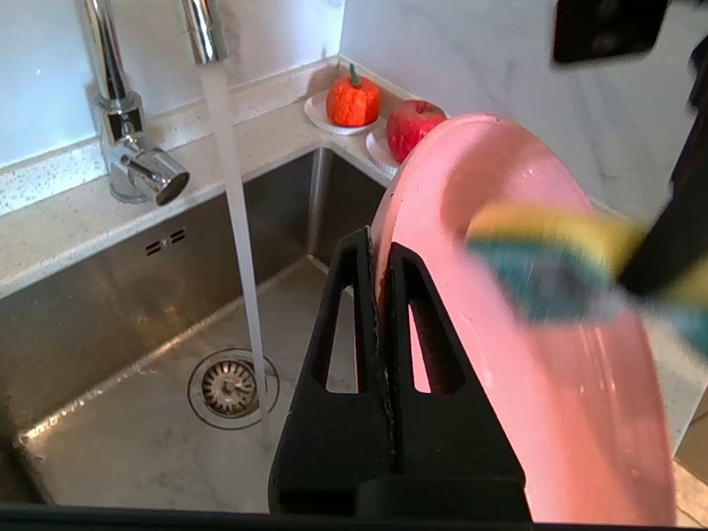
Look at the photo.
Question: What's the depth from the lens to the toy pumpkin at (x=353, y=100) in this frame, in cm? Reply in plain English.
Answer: Measured from the camera, the toy pumpkin at (x=353, y=100) is 65.0 centimetres away.

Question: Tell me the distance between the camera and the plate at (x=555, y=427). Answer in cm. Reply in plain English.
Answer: In this image, the depth of the plate at (x=555, y=427) is roughly 22.2 centimetres.

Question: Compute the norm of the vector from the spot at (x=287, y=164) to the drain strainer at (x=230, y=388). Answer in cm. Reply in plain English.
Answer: As the crow flies, the spot at (x=287, y=164) to the drain strainer at (x=230, y=388) is 31.7 centimetres.

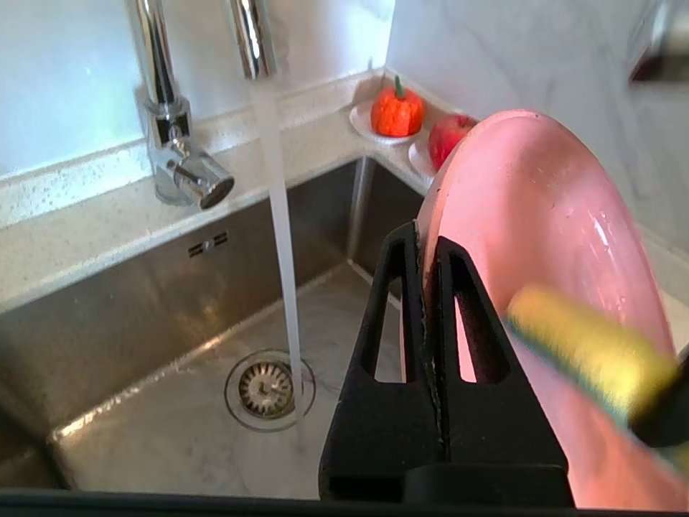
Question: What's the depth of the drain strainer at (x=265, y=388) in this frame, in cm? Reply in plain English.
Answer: Measured from the camera, the drain strainer at (x=265, y=388) is 66.5 centimetres away.

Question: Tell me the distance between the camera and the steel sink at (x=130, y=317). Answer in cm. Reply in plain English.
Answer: In this image, the depth of the steel sink at (x=130, y=317) is roughly 55.7 centimetres.

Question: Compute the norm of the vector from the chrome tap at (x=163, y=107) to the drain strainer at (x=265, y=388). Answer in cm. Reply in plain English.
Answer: As the crow flies, the chrome tap at (x=163, y=107) to the drain strainer at (x=265, y=388) is 39.2 centimetres.

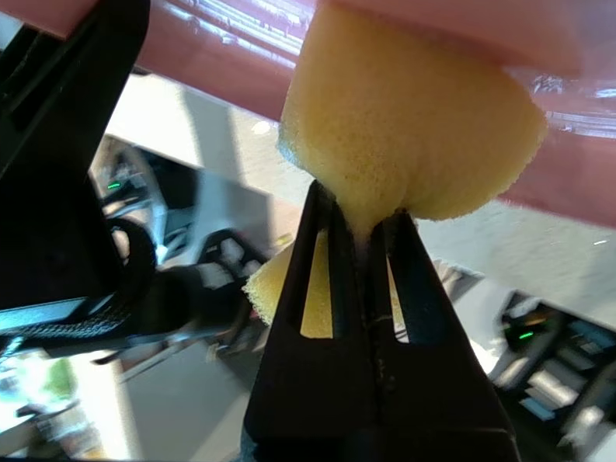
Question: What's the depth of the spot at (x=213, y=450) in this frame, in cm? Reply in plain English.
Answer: Measured from the camera, the spot at (x=213, y=450) is 175.4 centimetres away.

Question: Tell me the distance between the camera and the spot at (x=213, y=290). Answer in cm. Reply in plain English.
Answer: In this image, the depth of the spot at (x=213, y=290) is roughly 61.2 centimetres.

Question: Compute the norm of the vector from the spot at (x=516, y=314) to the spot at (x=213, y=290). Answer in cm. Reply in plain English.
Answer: As the crow flies, the spot at (x=516, y=314) to the spot at (x=213, y=290) is 84.2 centimetres.

